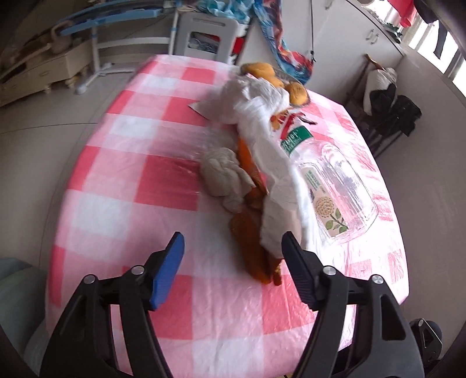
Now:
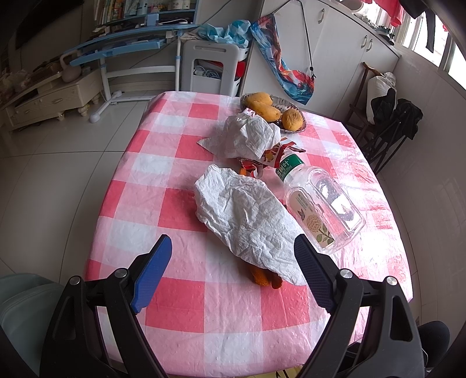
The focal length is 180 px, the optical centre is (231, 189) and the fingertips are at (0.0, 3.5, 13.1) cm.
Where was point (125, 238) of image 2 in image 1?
[93, 218]
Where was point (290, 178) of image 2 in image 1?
[299, 152]
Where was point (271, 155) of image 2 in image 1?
[277, 123]
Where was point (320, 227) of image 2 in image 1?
[332, 212]
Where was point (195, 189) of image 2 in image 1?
[183, 157]
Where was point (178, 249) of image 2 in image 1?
[159, 231]
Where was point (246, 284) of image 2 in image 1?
[244, 279]
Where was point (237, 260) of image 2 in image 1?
[233, 248]
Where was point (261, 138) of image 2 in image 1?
[267, 102]
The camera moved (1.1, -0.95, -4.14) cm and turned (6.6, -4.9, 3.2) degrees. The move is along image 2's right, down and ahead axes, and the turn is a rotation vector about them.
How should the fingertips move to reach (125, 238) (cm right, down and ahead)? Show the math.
Same point in image 1: (93, 218)
Lens distortion: too large to triangulate
Depth: about 16.6 cm
Right of the camera: about -11.7 cm
Down from the camera: about 5.4 cm
Offset = (right, down, depth) - fingertips = (-11.7, 5.4, 16.6) - (0.0, 3.5, 13.1) = (-11.7, 1.9, 3.5) cm
Between the fingers? no
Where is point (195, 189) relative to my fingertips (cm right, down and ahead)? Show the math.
Same point in image 1: (183, 157)
Lens distortion: too large to triangulate
Depth: about 19.5 cm
Right of the camera = (x - centre x) * depth / focal length = (195 - 231) * 19.5 / 180 = -3.9 cm
Down from the camera = (y - centre y) * depth / focal length = (189 - 189) * 19.5 / 180 = 0.0 cm
Offset = (right, down, depth) - fingertips = (-3.9, 0.0, 19.5) - (0.0, 3.5, 13.1) = (-3.9, -3.5, 6.4) cm
Between the fingers? no
